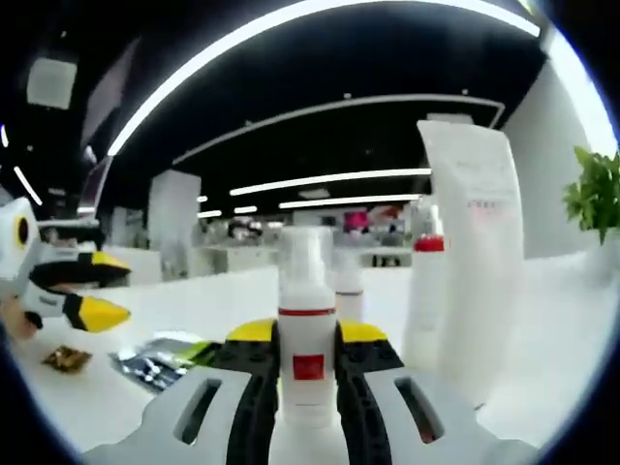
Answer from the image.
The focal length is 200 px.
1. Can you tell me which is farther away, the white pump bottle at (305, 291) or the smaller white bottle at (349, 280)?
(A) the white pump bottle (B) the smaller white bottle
(B)
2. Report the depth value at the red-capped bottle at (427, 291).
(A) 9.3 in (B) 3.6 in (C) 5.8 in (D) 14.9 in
(C)
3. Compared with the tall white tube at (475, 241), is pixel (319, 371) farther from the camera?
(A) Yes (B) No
(A)
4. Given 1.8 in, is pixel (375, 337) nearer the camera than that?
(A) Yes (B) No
(B)
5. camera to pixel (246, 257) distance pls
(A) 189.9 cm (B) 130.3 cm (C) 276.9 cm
(C)
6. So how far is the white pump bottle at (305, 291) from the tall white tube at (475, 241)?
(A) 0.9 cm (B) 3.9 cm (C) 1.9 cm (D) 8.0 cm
(D)
